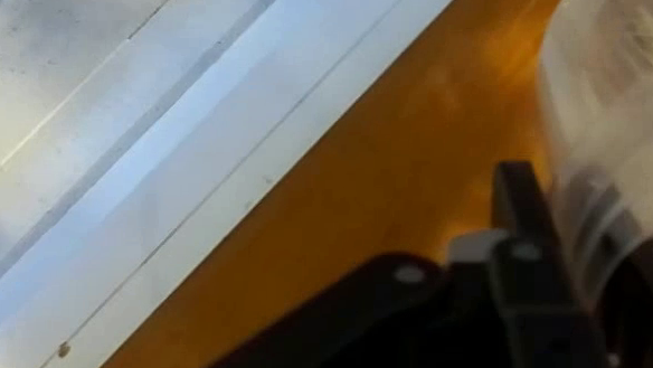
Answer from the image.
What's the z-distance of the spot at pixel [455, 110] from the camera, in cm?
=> Approximately 31.0 cm.
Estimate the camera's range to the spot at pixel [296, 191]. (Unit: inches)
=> About 11.1 in.
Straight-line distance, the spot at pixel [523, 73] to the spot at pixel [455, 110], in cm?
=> Straight line: 3.7 cm.
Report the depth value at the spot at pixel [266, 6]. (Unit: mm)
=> It's about 789 mm away.
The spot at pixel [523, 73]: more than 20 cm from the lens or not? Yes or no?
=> Yes.
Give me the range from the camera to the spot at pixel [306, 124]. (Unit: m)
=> Roughly 0.281 m from the viewpoint.
